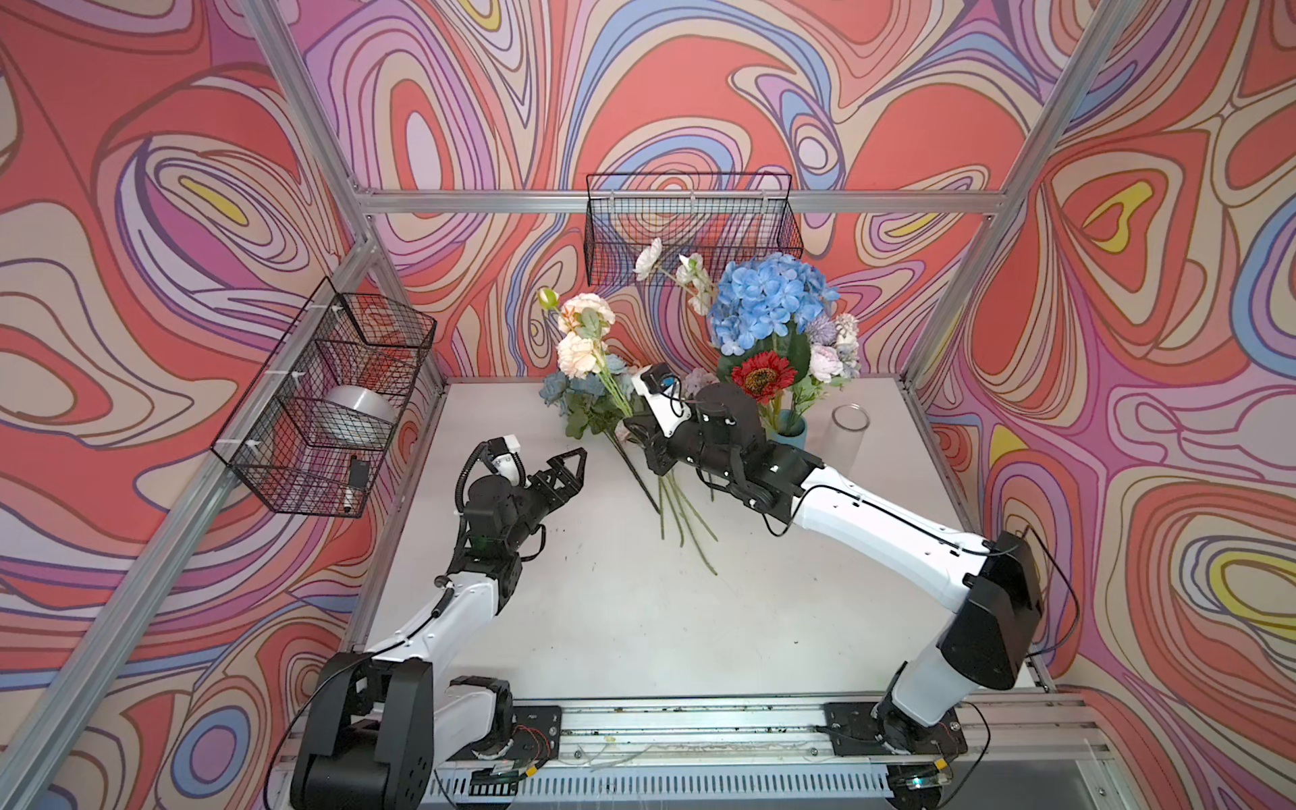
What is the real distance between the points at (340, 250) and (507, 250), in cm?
29.7
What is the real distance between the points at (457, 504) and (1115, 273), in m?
0.994
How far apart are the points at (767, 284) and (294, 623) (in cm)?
87.4
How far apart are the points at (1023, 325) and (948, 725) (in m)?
0.693
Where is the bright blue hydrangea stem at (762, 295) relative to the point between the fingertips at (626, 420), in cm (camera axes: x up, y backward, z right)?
16.9, 7.0, 18.9
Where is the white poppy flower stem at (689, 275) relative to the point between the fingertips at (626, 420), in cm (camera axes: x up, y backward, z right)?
23.8, -6.4, 10.0
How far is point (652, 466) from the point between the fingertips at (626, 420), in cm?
10.1
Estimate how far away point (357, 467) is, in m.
0.746
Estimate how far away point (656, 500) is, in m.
1.014
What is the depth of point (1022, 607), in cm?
47.4
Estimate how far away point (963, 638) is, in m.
0.460
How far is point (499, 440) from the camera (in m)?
0.772
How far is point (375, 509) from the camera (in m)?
1.000
